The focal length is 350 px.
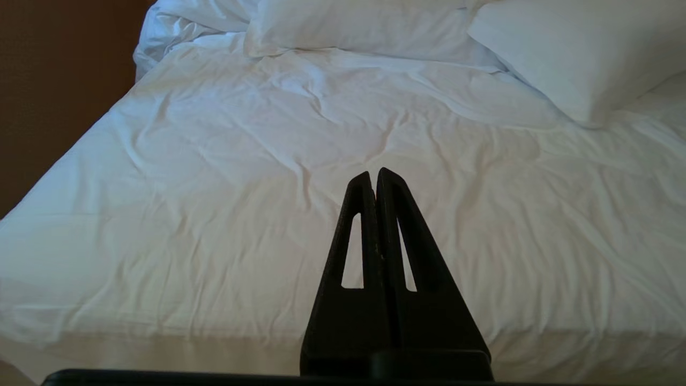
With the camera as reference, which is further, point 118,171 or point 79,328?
point 118,171

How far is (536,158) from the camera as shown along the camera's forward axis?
0.650 metres

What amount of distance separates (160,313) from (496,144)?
64.9 cm

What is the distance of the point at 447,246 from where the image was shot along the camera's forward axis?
49.9cm

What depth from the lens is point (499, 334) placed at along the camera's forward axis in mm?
432

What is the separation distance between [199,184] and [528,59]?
772 mm

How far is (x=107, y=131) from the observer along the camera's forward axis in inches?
29.82

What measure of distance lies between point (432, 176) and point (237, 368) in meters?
0.437

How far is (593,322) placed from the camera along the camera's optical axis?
43.7 cm

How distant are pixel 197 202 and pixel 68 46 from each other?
1.747m

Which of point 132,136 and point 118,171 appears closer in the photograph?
point 118,171

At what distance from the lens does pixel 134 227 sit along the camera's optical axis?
1.781 feet

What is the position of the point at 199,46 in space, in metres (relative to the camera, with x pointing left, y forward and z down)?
(0.471, 1.104, -0.479)

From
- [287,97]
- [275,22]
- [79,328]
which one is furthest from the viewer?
[275,22]

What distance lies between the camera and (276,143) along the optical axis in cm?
70.5

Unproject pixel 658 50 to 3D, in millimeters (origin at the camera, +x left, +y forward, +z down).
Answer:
(-682, 748, -315)

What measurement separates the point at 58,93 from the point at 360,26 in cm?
154.6

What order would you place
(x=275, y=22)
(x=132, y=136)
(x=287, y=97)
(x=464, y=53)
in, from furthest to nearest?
(x=275, y=22) > (x=464, y=53) > (x=287, y=97) > (x=132, y=136)

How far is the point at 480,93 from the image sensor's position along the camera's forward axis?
2.763 ft

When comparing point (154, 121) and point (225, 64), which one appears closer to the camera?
point (154, 121)

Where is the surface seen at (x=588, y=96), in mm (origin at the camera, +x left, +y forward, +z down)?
(-489, 690, -198)

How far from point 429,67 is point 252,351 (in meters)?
0.811

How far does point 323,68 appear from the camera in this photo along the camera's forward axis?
0.962 m
